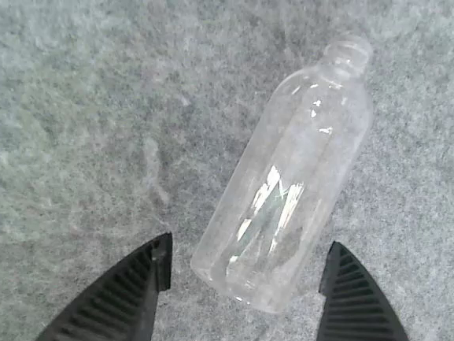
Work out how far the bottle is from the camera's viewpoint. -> About 17.3cm.
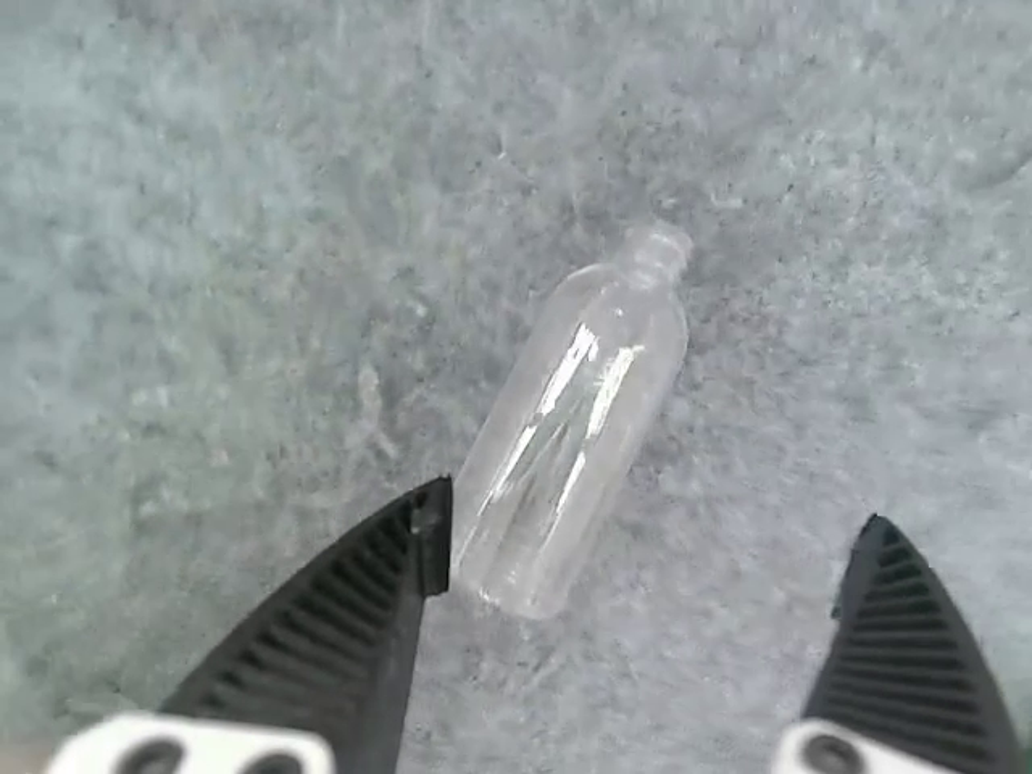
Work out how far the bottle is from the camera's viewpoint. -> About 23.0cm.
